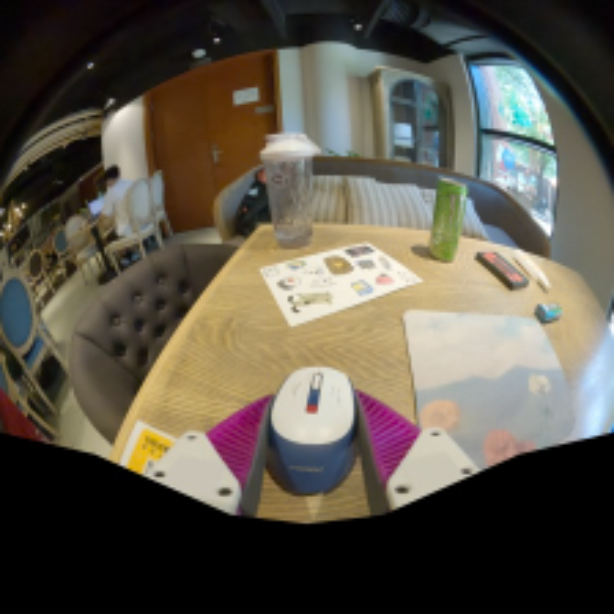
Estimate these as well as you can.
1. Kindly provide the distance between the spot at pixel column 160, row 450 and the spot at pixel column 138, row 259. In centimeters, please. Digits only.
301.8
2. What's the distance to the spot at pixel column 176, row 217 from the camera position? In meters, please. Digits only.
3.035
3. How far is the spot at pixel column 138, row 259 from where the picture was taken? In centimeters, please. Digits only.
235.9
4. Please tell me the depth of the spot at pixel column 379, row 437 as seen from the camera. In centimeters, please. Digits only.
9.5
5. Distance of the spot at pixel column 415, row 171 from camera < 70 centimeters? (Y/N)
N
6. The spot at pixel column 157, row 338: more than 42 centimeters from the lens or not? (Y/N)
Y
